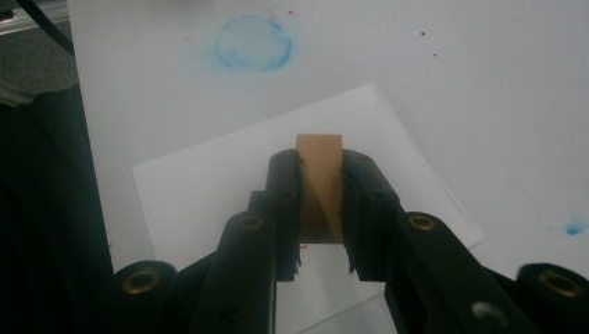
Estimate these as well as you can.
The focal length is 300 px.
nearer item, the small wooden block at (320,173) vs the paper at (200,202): The small wooden block
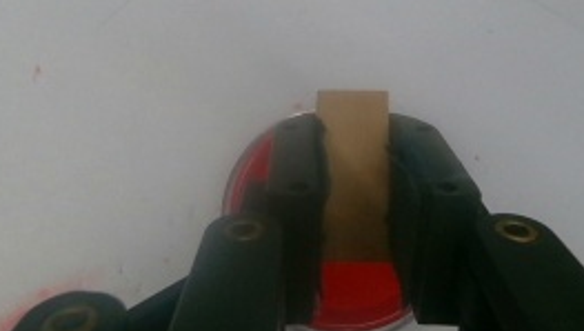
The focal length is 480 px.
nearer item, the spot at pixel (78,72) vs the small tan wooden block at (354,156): The small tan wooden block at (354,156)
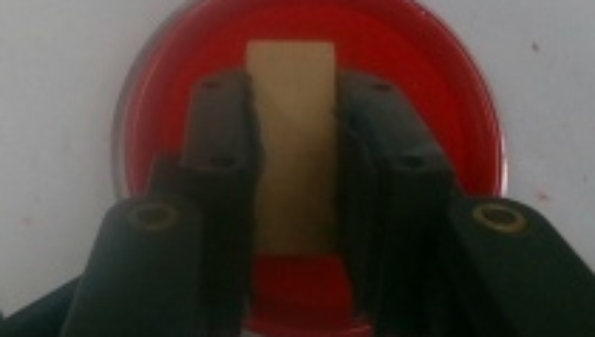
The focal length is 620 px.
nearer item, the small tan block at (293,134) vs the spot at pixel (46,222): The small tan block at (293,134)
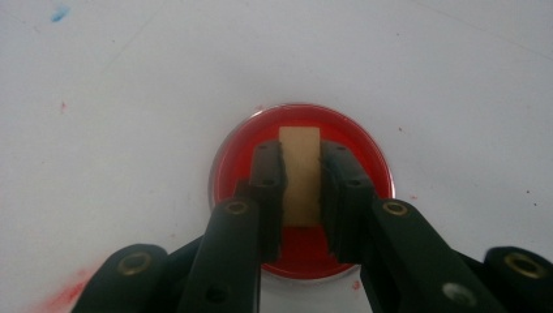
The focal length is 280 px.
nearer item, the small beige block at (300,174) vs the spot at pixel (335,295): The small beige block at (300,174)
